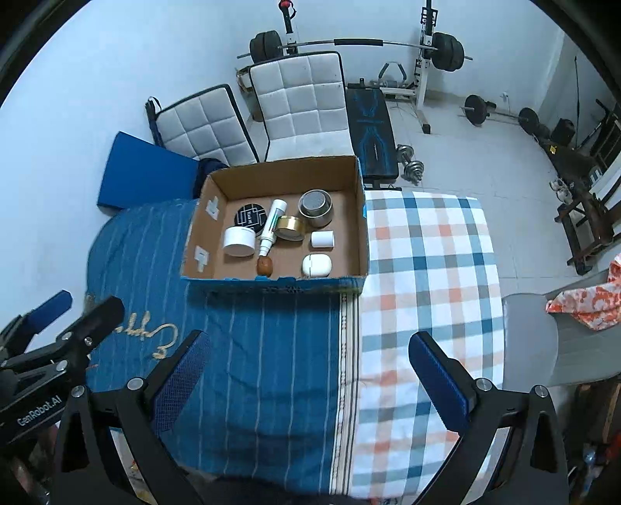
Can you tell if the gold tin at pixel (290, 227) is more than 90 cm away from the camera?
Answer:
no
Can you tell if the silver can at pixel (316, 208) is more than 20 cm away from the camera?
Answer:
yes
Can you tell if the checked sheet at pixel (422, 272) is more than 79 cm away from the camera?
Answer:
no
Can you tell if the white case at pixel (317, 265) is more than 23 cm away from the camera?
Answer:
yes
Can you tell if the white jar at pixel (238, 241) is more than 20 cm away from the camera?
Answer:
yes
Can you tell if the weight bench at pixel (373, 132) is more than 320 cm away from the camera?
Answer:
no
